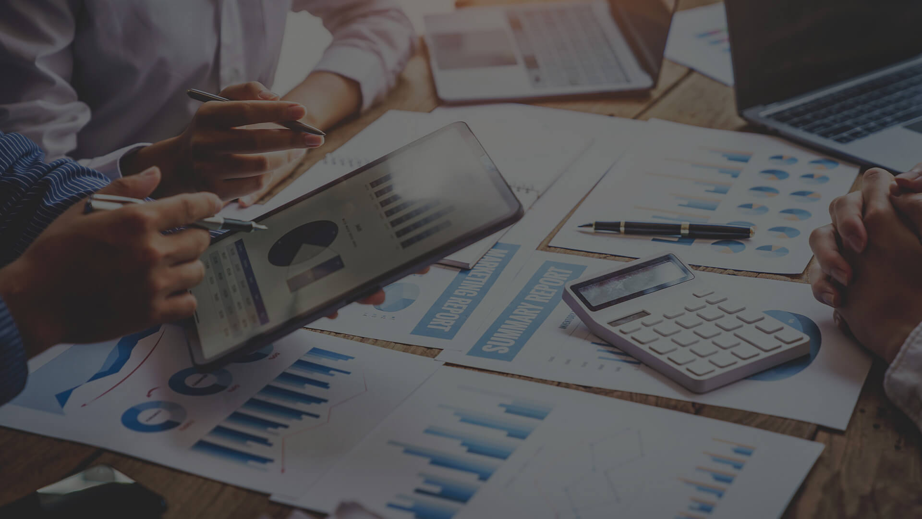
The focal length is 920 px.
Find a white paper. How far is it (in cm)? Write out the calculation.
Location: (557, 456)
Endpoints: (273, 497), (811, 463)
Apparent size = sqrt((811 - 273)^2 + (497 - 463)^2) = 539 px
Real size ≈ 31.2 cm
Distance from the camera = focal length * real size / apparent size = 920 * 31.2 / 539 = 53.3 cm
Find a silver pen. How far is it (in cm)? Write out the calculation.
Location: (203, 223)
Endpoints: (87, 200), (265, 230)
Apparent size = sqrt((265 - 87)^2 + (230 - 200)^2) = 181 px
Real size ≈ 11.2 cm
Distance from the camera = focal length * real size / apparent size = 920 * 11.2 / 181 = 56.9 cm
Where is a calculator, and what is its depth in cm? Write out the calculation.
Location: (681, 323)
Endpoints: (565, 286), (806, 353)
Apparent size = sqrt((806 - 565)^2 + (353 - 286)^2) = 250 px
Real size ≈ 16.4 cm
Distance from the camera = focal length * real size / apparent size = 920 * 16.4 / 250 = 60.4 cm
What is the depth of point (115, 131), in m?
0.903
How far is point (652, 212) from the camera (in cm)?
75.7
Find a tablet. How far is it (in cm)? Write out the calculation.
Location: (345, 242)
Endpoints: (185, 328), (492, 165)
Apparent size = sqrt((492 - 185)^2 + (328 - 165)^2) = 348 px
Real size ≈ 22.8 cm
Distance from the camera = focal length * real size / apparent size = 920 * 22.8 / 348 = 60.3 cm
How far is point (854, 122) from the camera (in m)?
0.839
